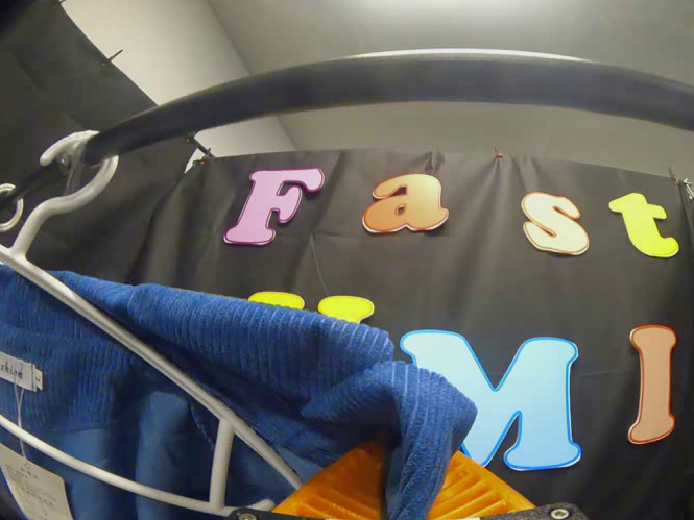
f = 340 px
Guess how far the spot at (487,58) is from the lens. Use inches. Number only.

2.6

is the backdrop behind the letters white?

no, it's black

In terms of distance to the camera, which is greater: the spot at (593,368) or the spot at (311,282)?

spot at (311,282)

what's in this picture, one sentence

A blue corduroy garment and a white hanger hooked on a dark rail, with an orange ribbed gripper at the bottom and colourful letters on a black cloth backdrop behind.

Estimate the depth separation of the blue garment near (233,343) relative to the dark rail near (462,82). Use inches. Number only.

2.0

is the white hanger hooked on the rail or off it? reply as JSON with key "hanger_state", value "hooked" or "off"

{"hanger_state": "hooked"}

